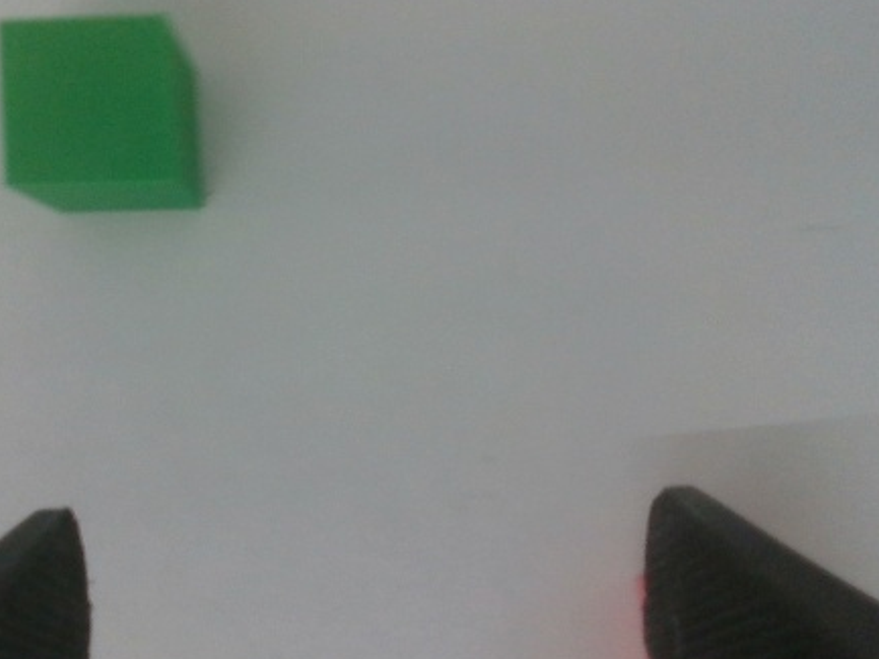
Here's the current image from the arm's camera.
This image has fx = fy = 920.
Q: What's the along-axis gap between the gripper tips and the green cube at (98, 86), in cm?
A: 17.1 centimetres.
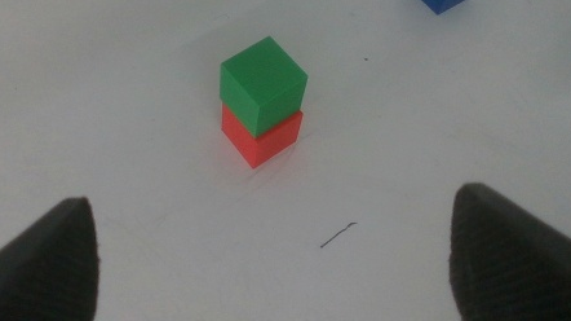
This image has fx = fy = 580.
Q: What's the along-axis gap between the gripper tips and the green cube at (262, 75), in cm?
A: 32.4 centimetres.
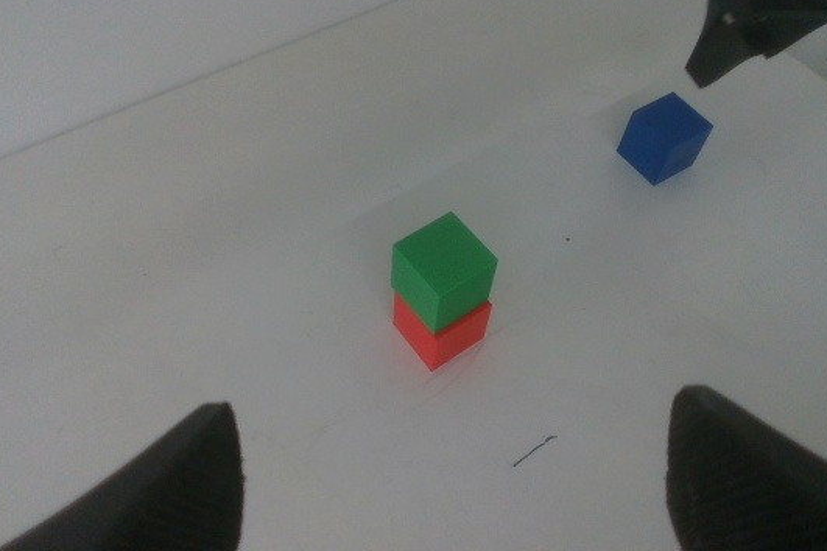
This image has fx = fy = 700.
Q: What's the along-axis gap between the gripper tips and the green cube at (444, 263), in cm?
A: 31.9 centimetres.
